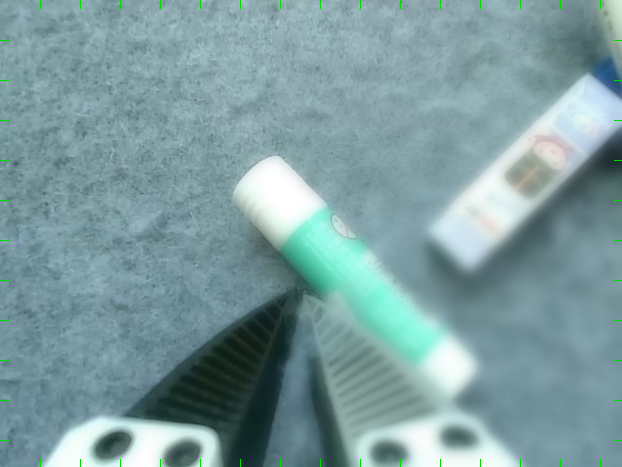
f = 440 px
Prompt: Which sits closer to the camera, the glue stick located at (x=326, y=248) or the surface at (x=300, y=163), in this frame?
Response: glue stick located at (x=326, y=248)

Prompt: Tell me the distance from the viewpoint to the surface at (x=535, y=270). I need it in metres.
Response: 0.128

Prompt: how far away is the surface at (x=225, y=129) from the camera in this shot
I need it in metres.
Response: 0.144

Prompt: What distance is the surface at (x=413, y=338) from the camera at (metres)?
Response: 0.114

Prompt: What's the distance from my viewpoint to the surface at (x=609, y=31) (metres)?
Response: 0.118

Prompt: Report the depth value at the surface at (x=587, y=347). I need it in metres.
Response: 0.125

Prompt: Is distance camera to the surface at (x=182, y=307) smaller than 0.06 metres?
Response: No.

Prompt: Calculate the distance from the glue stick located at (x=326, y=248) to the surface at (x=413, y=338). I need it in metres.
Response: 0.033

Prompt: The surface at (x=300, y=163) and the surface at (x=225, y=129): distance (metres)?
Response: 0.028

